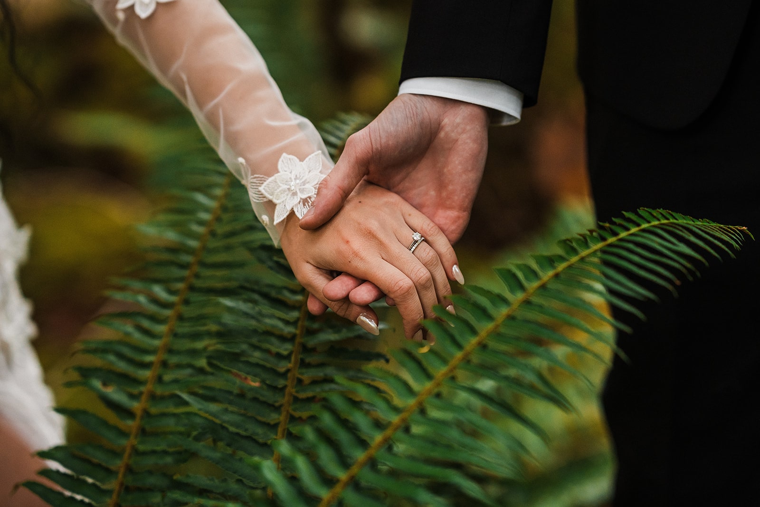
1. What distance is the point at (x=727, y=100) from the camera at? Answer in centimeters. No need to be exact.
roughly 62 centimeters
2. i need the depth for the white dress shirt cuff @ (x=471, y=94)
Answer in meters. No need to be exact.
roughly 0.66 meters
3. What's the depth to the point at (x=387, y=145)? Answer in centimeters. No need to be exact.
roughly 62 centimeters
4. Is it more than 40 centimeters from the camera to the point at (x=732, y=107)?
yes
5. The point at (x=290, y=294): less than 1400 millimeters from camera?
yes
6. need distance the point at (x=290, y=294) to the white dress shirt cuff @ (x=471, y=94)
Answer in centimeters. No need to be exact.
roughly 22 centimeters
